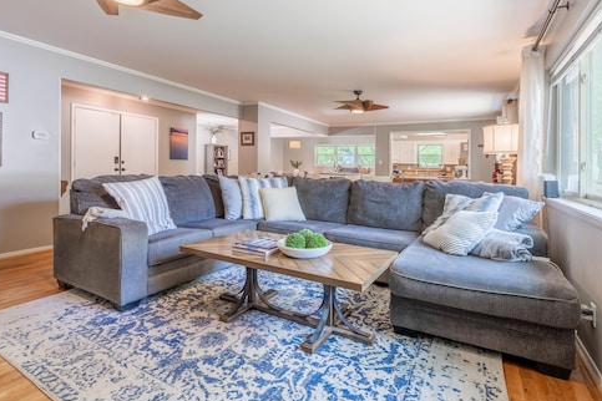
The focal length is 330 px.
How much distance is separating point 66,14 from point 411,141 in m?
10.5

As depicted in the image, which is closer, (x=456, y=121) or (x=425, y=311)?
(x=425, y=311)

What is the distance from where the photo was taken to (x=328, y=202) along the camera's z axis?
376 cm

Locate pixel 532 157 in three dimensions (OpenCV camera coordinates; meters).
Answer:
(2.15, -0.41, 3.17)

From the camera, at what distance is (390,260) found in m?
2.09

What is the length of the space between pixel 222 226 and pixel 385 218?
1.64m

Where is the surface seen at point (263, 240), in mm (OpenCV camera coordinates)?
(-271, 280, 2382)

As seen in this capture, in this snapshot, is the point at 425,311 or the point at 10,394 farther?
the point at 425,311

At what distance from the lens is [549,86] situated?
126 inches

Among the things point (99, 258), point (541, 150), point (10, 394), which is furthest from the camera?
point (541, 150)

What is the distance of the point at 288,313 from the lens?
7.61 ft

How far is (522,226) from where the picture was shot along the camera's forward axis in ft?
8.89

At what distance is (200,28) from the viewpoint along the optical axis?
311 cm

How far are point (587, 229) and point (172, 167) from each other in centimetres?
651

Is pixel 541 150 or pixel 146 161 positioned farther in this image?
pixel 146 161

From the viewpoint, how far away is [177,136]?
266 inches

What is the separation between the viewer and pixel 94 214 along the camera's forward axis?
249cm

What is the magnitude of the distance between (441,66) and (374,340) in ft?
12.1

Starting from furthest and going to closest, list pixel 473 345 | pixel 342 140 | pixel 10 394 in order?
pixel 342 140
pixel 473 345
pixel 10 394

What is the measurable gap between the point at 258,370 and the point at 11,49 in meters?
4.18

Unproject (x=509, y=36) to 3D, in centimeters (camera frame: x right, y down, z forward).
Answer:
(210, -167, 334)

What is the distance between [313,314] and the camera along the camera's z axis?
2352 mm

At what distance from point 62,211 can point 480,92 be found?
7173mm
